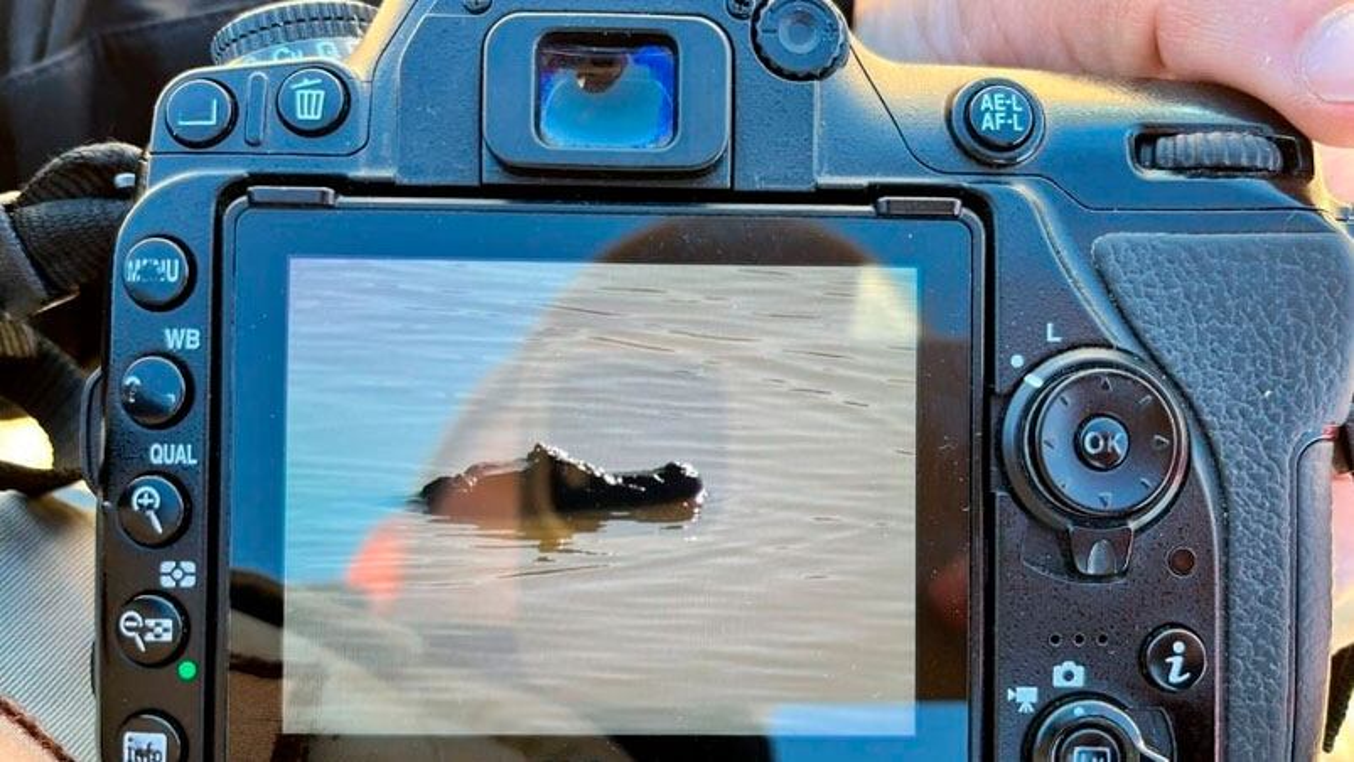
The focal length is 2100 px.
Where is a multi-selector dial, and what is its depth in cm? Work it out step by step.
Position in the image: (1095, 440)
Edge pixels: (1012, 405), (1182, 476)
Span in the image = sqrt((1182 - 1012)^2 + (476 - 405)^2) = 184 px
True span ≈ 1.9 cm
Depth = focal length * true span / span in the image = 2100 * 1.9 / 184 = 21.7 cm
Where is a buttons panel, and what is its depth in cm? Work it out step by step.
Position in the image: (263, 112)
Edge pixels: (157, 120), (358, 105)
Span in the image = sqrt((358 - 157)^2 + (120 - 105)^2) = 202 px
True span ≈ 2.1 cm
Depth = focal length * true span / span in the image = 2100 * 2.1 / 202 = 21.8 cm
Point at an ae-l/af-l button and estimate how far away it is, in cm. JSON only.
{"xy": [997, 122], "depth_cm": 22.0}
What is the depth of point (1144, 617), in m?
0.218
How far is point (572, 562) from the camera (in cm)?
21.7
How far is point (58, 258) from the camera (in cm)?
24.8
